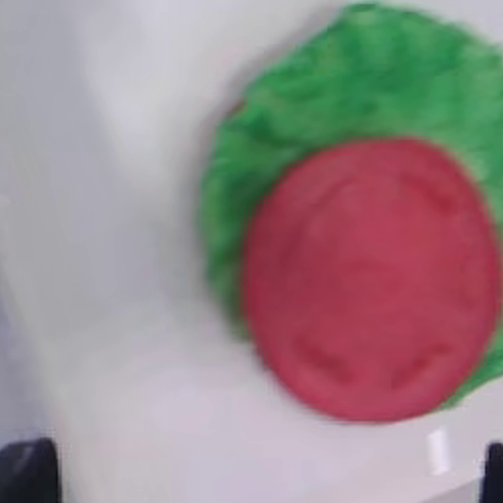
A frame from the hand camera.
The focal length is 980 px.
Query: Give the depth of the red tomato slice @ column 372, row 270 relative to the camera. (Unit: inches)
Result: The camera is 9.8 in from the red tomato slice @ column 372, row 270.
Query: the red tomato slice @ column 372, row 270, width
(Unit: inches)
Result: Probably around 2.8 in.
